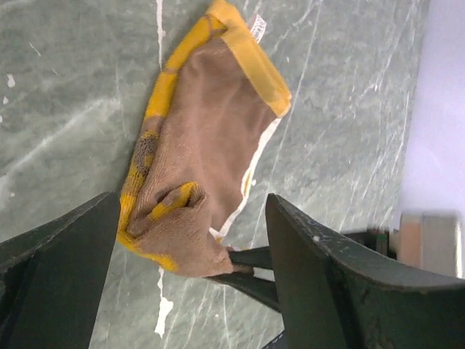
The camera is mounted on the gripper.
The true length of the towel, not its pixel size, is 7.6 inches.
